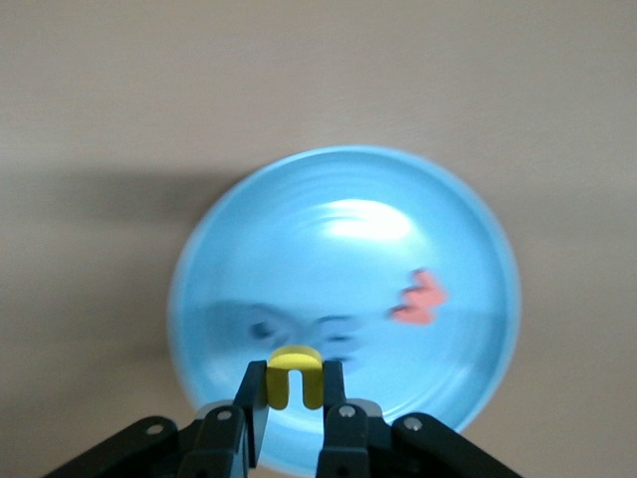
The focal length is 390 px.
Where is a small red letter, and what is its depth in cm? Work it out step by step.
Pixel: (420, 297)
Opposite edges: (408, 323), (434, 279)
Span in pixels = √((434 - 408)² + (323 - 279)²) = 51 px
Real span ≈ 3.1 cm
Depth = focal length · real span / span in pixels = 390 · 3.1 / 51 = 23.7 cm
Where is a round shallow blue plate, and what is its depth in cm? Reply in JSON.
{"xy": [458, 239], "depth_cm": 22.5}
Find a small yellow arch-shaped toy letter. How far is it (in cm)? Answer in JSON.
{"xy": [295, 358], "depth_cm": 14.4}
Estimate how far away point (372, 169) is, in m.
0.21
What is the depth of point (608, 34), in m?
0.23
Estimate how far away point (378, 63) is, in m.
0.22
